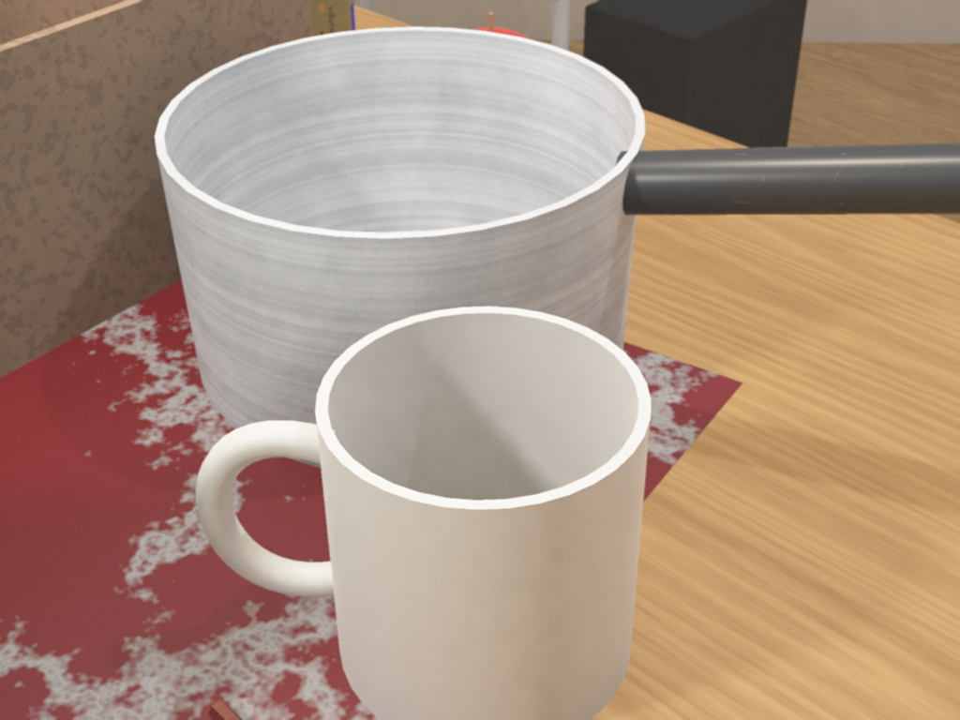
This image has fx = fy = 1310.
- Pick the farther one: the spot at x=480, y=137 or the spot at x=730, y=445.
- The spot at x=480, y=137.
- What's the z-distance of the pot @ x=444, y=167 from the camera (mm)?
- 560 mm.
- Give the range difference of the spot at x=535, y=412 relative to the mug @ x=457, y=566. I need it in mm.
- 73 mm.
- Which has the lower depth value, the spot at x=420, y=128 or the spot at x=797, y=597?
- The spot at x=797, y=597.
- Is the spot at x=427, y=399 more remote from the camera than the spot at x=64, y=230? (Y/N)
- N.
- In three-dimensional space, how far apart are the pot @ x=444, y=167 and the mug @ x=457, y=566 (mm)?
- 278 mm.
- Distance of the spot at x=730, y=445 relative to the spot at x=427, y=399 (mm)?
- 130 mm.
